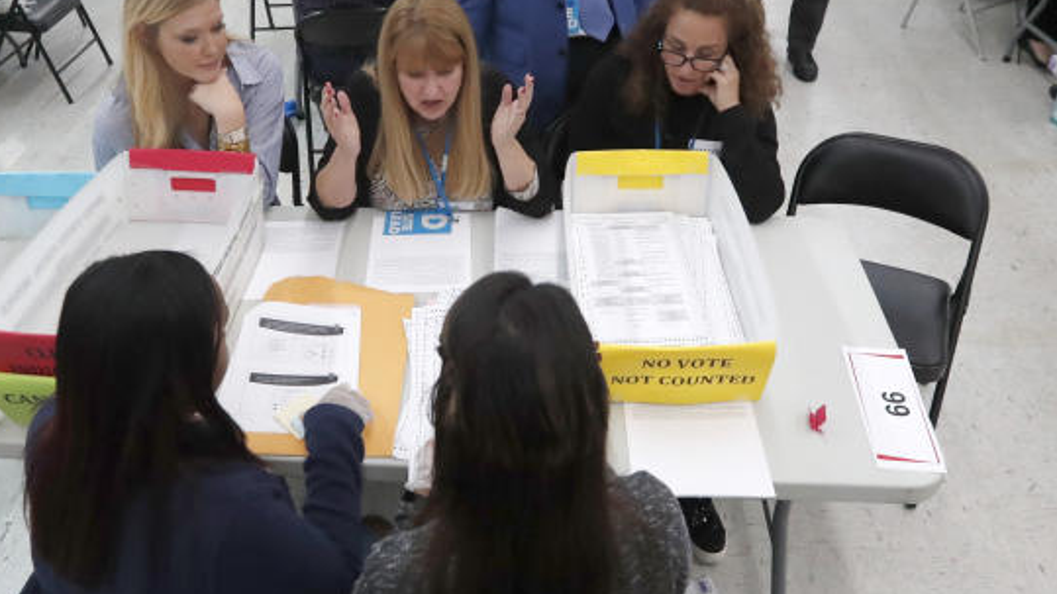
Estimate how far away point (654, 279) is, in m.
1.668
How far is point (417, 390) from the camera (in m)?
1.532
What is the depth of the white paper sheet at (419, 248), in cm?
188.4
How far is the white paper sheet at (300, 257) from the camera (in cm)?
194.1
